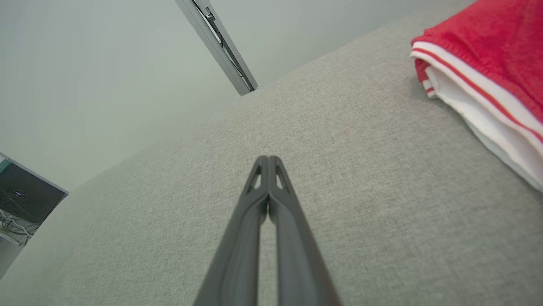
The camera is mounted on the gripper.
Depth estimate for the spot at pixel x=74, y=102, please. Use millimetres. It's 676 millimetres away.
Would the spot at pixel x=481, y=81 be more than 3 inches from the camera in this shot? Yes
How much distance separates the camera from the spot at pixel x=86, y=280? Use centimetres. Roughly 22.7 centimetres.
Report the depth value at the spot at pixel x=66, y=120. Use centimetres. Estimated at 71.9 centimetres.
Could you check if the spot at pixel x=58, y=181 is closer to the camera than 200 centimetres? Yes
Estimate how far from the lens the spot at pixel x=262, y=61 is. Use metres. It's 0.639 metres away.
